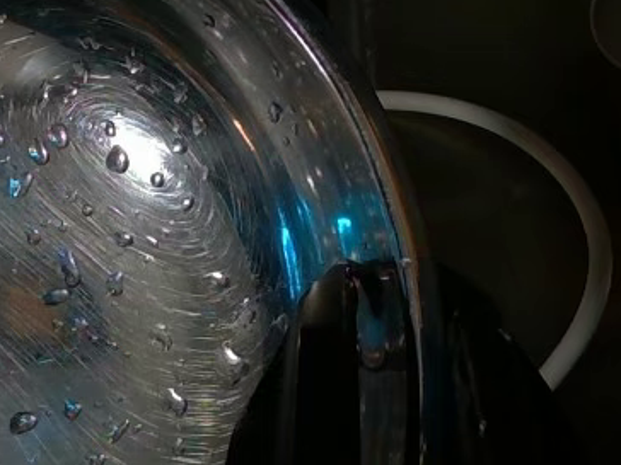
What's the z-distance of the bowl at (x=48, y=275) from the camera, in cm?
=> 12.7
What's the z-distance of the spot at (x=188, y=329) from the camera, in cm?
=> 12.5
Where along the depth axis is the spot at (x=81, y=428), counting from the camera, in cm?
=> 12.4
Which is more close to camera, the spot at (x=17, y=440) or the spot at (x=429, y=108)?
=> spot at (x=17, y=440)
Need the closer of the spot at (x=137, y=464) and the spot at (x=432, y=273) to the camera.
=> spot at (x=432, y=273)
